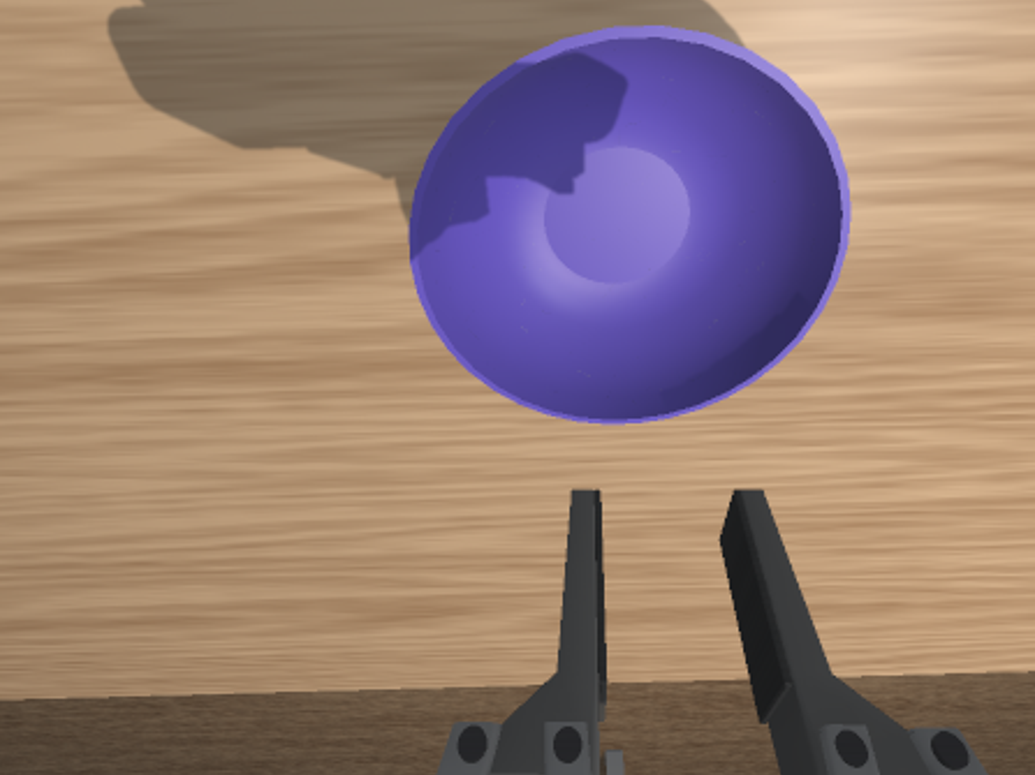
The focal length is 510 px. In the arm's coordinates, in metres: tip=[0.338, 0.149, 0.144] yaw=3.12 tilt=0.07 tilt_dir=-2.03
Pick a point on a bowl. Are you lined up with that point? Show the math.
Bowl: pixel (630, 225)
Going straight down, the gripper lands at: (614, 252)
Error right in the image ≈ 0.007 m
Error up in the image ≈ 0.014 m
Image right, in the arm's axes = (cos(yaw), sin(yaw)) = (cos(3.12), sin(3.12)) = (-1.000, 0.022)
Image up, in the arm's axes = (-sin(yaw), cos(yaw)) = (-0.022, -1.000)
Move = error right · image right + error up · image up = 0.007 · (-1.000, 0.022) + 0.014 · (-0.022, -1.000) = (-0.007, -0.014) m
Goal = tip + move = (0.338, 0.149) + (-0.007, -0.014) = (0.331, 0.135) m
Distance to move = √((-0.007)² + (-0.014)²) = 0.016 m
Lined up (within 0.02 m)? 0.016 < 0.02, so yes
